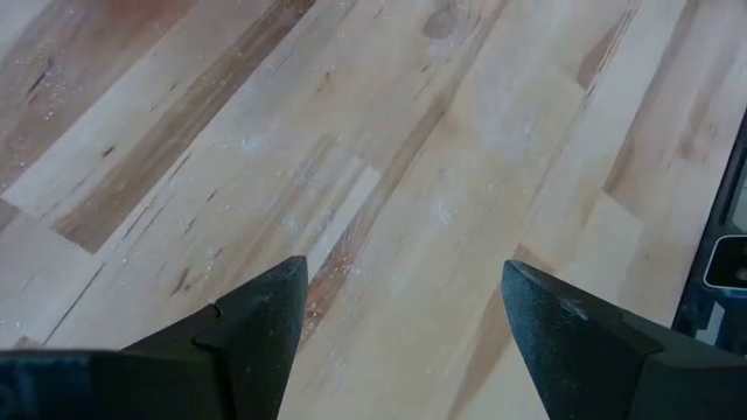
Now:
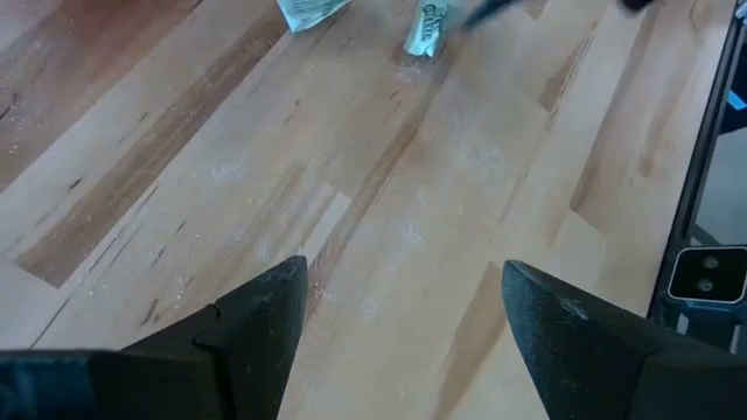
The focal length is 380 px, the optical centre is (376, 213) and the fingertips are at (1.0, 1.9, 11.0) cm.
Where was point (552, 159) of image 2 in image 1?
[587, 138]
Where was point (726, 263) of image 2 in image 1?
out of view
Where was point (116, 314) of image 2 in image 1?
[147, 282]
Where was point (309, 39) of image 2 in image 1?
[341, 8]
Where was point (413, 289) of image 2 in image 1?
[441, 268]
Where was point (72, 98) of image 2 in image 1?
[105, 65]
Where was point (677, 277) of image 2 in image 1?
[714, 265]
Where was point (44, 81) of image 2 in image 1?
[78, 47]
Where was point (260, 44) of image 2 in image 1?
[291, 13]
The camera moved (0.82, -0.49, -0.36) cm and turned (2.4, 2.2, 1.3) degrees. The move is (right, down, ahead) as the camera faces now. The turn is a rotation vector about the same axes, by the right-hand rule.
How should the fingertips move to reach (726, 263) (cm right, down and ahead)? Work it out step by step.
In image 1: out of view, so can't triangulate
Estimated depth: about 25.1 cm
Right of the camera: about 23.5 cm
Down from the camera: about 3.3 cm
From the fingertips = (right, down, depth) - fingertips = (23.5, 3.3, 25.1) - (1.0, 1.9, 11.0) = (22.5, 1.4, 14.1) cm
Between the fingers? no
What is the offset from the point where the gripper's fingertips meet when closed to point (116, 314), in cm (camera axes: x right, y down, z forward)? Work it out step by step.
In image 1: (147, 282)
Lens distortion: small, but the shift is too small to rely on once the turn is undone
Estimated depth: about 17.0 cm
Right of the camera: about -11.8 cm
Down from the camera: about 4.6 cm
From the fingertips = (right, down, depth) - fingertips = (-11.8, 4.6, 17.0) - (1.0, 1.9, 11.0) = (-12.8, 2.7, 6.0) cm
Between the fingers? no
